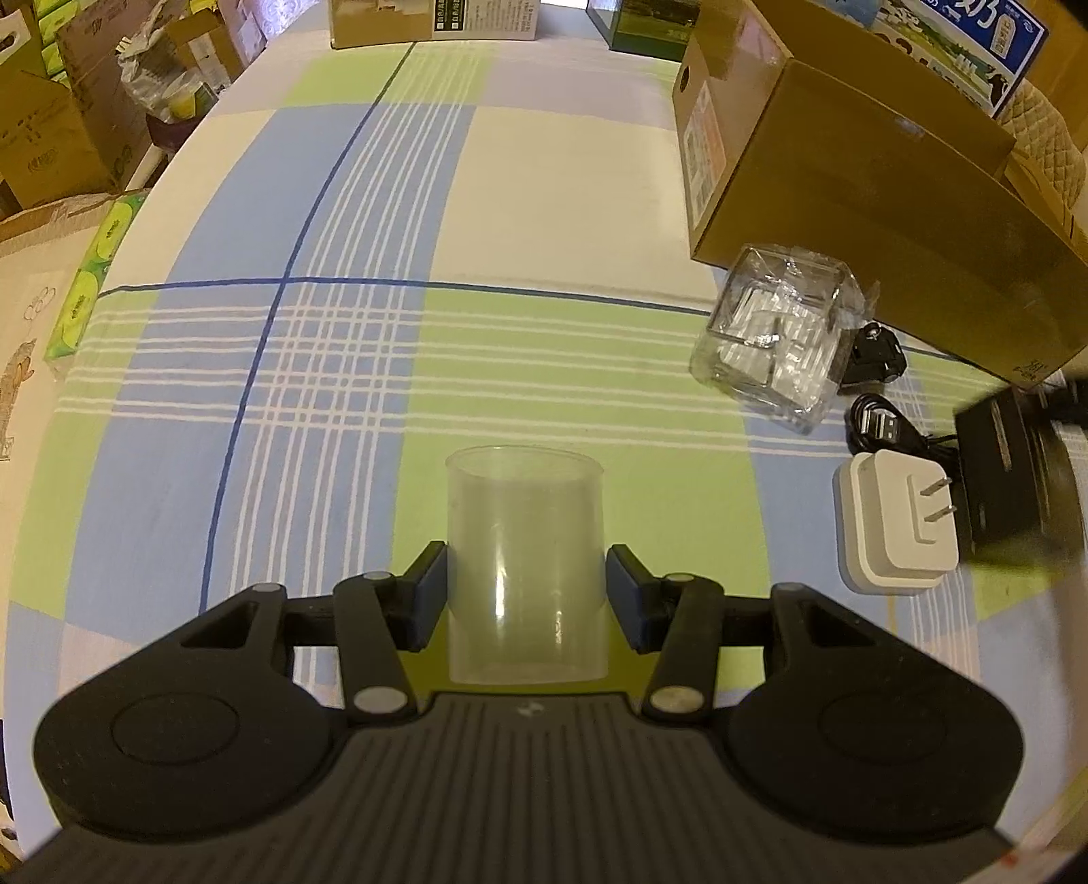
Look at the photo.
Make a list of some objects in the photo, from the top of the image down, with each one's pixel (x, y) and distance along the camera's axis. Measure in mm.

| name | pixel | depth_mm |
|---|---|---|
| brown cardboard box | [353, 23] | 301 |
| dark green box | [656, 28] | 344 |
| clear plastic bag | [780, 332] | 208 |
| black cable | [874, 423] | 200 |
| white power adapter | [897, 523] | 170 |

